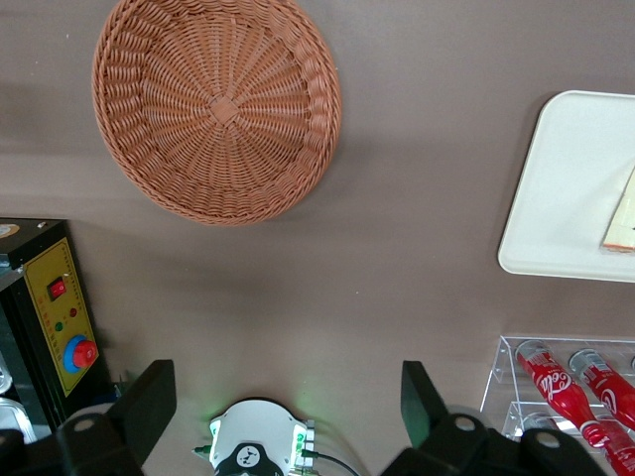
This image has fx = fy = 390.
Estimate depth: point 50,114. I need it in cm. No need to be exact. Say it as you would aloud.
fifty-one centimetres
Estimate depth: point 212,72. I need it in cm. No need to be exact. Say it as you would aloud.
forty-eight centimetres
Estimate depth: the flat cream-beige rectangular tray seen at 556,198. I need it in cm. No need to be exact. Say it as you would aloud.
fifty-five centimetres
Estimate depth: point 432,452. I need it in cm. No need to be exact. Say it as you would aloud.
nine centimetres
Estimate depth: the shallow round reddish-brown wicker basket seen at 216,104. I need it in cm. No need to be exact. Say it as you would aloud.
forty-nine centimetres
